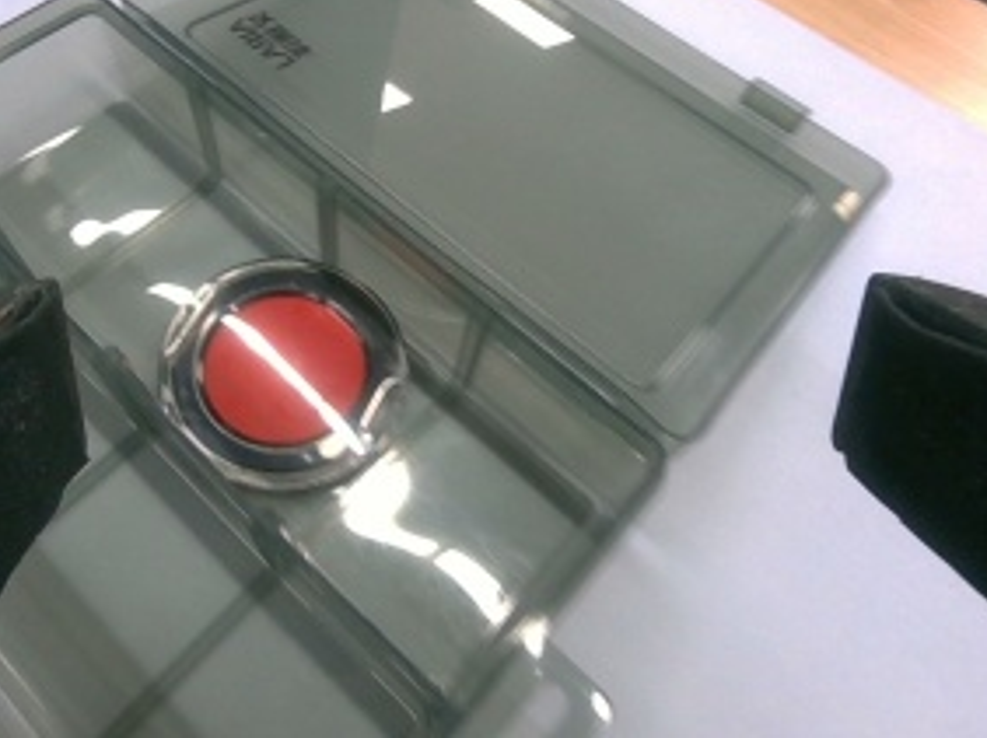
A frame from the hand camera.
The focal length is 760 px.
> Estimate the red button's real width, not how big it looks in the image.
1.6 inches.
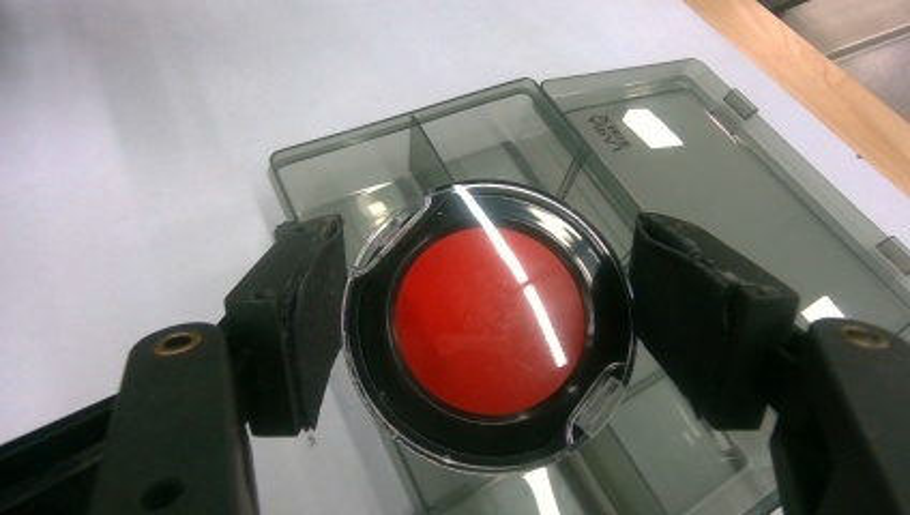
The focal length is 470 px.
> Estimate the red disc's real width, not how big it looks in the image.
1.4 inches.
